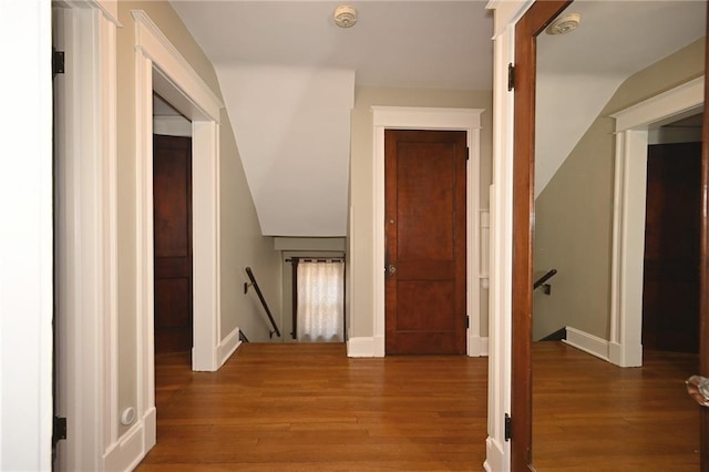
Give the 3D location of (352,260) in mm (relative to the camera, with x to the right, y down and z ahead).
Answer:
(-16, 240, 3248)

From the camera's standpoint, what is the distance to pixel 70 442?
142 centimetres

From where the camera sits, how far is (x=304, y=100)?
3.08 meters

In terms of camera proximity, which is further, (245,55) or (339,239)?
(339,239)

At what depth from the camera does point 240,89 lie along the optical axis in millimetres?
2992

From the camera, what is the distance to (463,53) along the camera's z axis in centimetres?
259

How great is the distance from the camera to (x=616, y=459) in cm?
122

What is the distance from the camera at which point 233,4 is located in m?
2.06

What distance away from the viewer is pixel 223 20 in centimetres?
221

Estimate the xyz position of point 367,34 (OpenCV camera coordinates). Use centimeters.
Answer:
(9, -140, 235)

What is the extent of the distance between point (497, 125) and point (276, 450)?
2.00 m

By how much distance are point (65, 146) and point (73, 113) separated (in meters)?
0.14

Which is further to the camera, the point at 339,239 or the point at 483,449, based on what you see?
the point at 339,239

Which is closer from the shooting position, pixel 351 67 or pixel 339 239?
pixel 351 67

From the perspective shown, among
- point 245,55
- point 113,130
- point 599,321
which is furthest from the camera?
point 245,55

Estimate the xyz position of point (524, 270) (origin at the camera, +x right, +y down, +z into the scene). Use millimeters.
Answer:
(710, 146, 1407)

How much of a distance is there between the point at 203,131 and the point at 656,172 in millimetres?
2888

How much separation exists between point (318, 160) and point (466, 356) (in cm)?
247

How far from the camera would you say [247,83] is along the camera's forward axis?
296 centimetres

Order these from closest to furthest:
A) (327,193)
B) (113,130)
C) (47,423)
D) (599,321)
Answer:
1. (47,423)
2. (599,321)
3. (113,130)
4. (327,193)

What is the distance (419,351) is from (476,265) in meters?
1.02

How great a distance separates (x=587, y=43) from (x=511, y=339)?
1195 millimetres

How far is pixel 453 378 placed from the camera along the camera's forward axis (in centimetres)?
278
